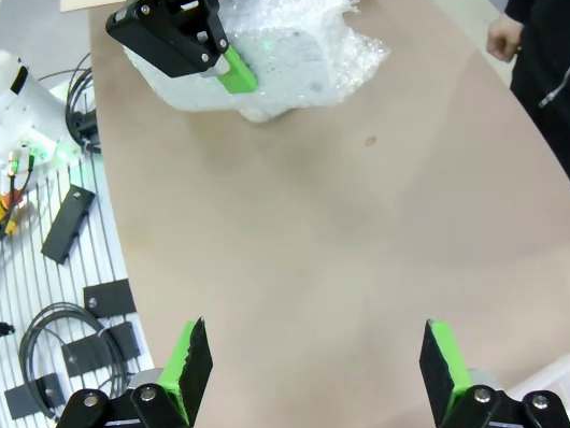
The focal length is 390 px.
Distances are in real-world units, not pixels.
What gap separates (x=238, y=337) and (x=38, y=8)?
2953 millimetres

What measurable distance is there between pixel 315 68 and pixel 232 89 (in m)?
0.055

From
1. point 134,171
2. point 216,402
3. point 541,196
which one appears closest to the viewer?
point 216,402

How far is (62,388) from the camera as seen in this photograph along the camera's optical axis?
56.3 centimetres

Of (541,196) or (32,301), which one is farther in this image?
(32,301)

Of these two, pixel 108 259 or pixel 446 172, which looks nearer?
pixel 446 172

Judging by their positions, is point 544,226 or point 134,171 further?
point 134,171

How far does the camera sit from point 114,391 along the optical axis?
21.49 inches

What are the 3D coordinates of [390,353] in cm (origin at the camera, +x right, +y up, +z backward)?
(11.7, -15.5, -40.3)

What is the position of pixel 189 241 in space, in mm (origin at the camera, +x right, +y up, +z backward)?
(-119, -34, -476)

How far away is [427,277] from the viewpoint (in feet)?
1.395

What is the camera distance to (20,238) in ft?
2.222

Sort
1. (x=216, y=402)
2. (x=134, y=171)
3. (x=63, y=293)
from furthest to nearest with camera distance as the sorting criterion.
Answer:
(x=63, y=293), (x=134, y=171), (x=216, y=402)

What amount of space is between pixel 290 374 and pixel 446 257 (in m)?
0.226

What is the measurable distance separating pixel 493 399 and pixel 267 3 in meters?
0.226

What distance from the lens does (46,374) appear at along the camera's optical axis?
0.576 metres

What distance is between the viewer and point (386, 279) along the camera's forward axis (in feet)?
1.414

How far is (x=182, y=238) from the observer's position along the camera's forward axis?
1.569 ft

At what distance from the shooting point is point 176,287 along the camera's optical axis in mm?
458

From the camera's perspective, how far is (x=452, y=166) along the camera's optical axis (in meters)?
0.466

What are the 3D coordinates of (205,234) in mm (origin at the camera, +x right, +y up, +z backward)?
(-98, -26, -475)

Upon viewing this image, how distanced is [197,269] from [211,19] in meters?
0.328

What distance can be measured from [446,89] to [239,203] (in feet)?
1.093
